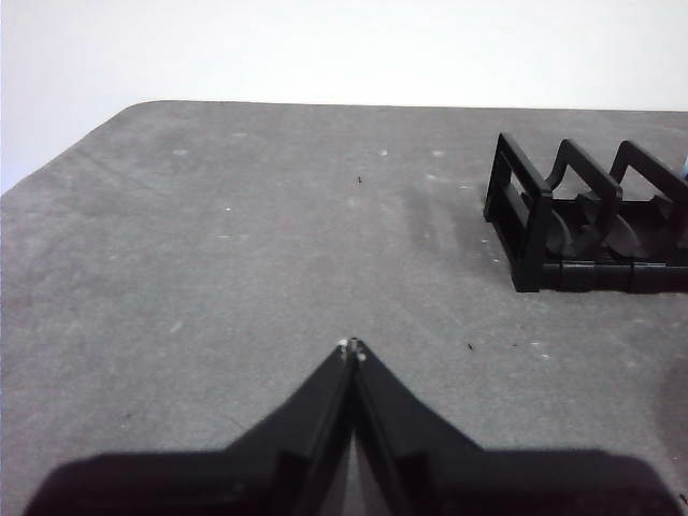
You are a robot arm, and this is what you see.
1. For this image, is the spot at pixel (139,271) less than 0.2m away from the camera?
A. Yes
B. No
B. No
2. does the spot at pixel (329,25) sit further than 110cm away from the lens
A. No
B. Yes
A. No
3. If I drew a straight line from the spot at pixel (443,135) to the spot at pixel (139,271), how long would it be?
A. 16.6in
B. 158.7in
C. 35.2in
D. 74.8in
A. 16.6in
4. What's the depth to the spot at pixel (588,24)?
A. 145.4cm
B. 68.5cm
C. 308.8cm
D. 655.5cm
B. 68.5cm
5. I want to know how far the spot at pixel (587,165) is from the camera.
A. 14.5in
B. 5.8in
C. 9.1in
A. 14.5in
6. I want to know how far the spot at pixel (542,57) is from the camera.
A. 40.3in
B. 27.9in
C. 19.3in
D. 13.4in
B. 27.9in
